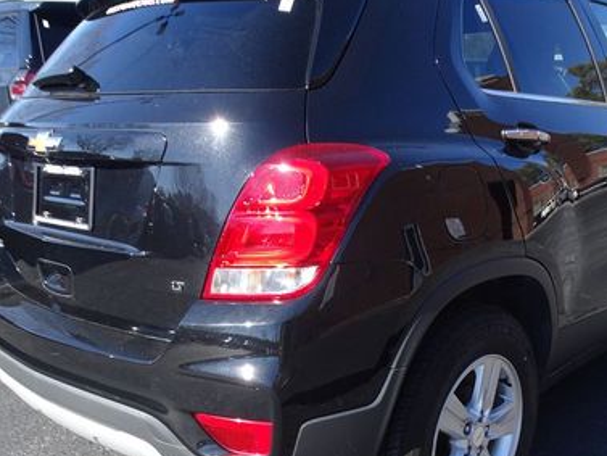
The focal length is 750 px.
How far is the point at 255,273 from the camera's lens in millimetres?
1890

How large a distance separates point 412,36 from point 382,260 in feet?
2.42

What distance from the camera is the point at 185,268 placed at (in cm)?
200

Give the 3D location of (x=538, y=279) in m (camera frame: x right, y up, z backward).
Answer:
(0.79, -0.17, -2.48)

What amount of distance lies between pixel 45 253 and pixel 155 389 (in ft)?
2.16

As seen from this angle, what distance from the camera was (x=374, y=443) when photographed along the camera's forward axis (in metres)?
2.01

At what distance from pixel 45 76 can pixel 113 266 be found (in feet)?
3.06

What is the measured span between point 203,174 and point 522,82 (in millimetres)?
1265

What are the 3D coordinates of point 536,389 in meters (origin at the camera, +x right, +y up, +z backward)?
(0.83, -0.57, -2.60)

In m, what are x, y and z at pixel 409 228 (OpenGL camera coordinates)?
(0.29, 0.00, -2.00)

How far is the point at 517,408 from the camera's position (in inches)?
99.0

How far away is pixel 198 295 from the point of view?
1.97 meters

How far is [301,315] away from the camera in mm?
1832

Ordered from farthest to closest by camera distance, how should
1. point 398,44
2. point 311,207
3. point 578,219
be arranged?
point 578,219 → point 398,44 → point 311,207

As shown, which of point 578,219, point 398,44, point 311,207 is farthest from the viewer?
point 578,219

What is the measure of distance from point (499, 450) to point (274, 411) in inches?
40.6

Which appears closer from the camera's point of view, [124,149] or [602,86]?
[124,149]

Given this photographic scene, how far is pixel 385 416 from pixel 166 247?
74 centimetres

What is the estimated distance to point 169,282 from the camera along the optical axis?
203 centimetres

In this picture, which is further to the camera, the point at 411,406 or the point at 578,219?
the point at 578,219

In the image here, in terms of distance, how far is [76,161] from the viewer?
2273mm

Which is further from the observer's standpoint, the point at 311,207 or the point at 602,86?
the point at 602,86

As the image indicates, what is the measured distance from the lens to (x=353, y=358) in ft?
6.29
